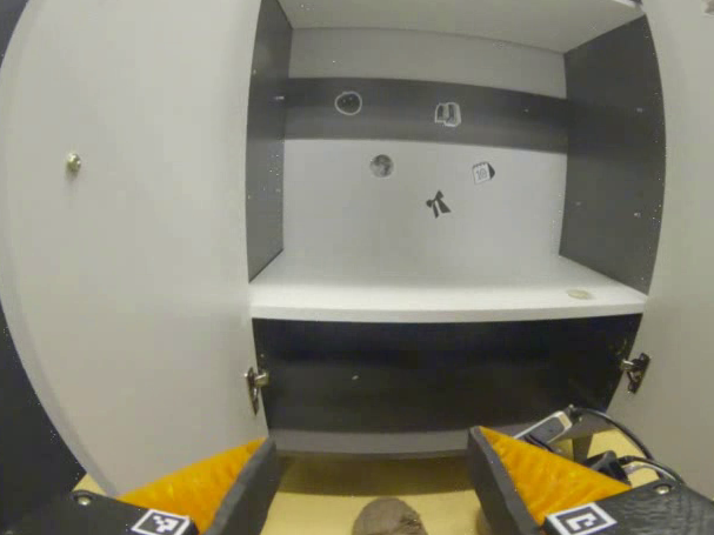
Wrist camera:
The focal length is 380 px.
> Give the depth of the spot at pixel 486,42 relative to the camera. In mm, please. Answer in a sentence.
Relative to the camera, the spot at pixel 486,42 sits at a depth of 548 mm.
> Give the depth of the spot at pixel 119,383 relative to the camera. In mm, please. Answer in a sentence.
Relative to the camera, the spot at pixel 119,383 sits at a depth of 154 mm.
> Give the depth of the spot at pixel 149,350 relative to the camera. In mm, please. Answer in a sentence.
Relative to the camera, the spot at pixel 149,350 sits at a depth of 189 mm.
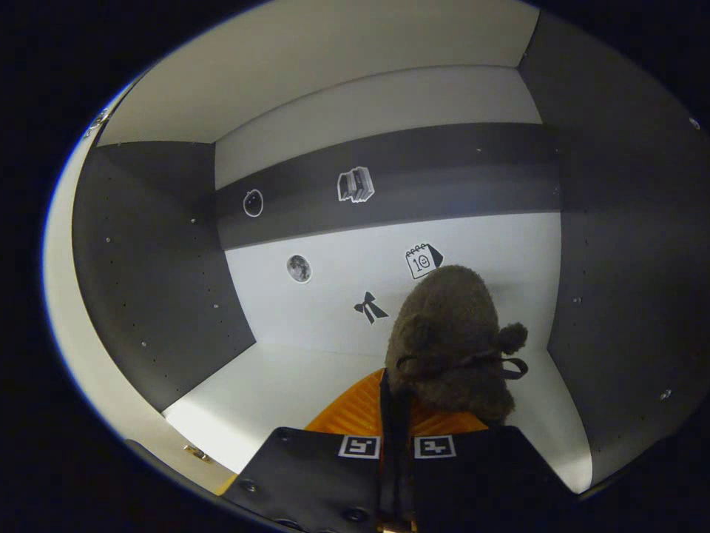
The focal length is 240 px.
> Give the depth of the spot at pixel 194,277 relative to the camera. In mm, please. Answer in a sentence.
Relative to the camera, the spot at pixel 194,277 sits at a depth of 313 mm.
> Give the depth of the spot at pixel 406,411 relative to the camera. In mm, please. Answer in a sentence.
Relative to the camera, the spot at pixel 406,411 sits at a depth of 85 mm.
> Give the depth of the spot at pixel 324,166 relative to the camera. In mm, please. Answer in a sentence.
Relative to the camera, the spot at pixel 324,166 sits at a depth of 275 mm.
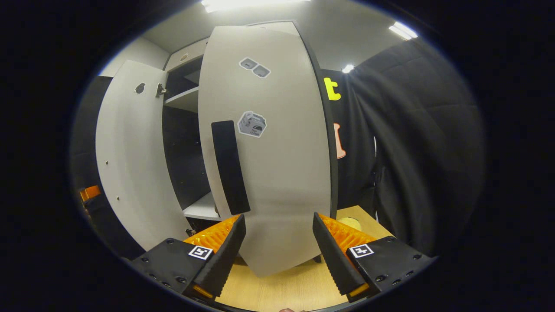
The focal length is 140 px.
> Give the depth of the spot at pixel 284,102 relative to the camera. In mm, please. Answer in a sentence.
Relative to the camera, the spot at pixel 284,102 sits at a depth of 259 mm.
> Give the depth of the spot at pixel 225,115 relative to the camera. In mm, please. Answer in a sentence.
Relative to the camera, the spot at pixel 225,115 sits at a depth of 235 mm.
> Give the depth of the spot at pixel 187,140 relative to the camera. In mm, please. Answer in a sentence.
Relative to the camera, the spot at pixel 187,140 sits at a depth of 484 mm.
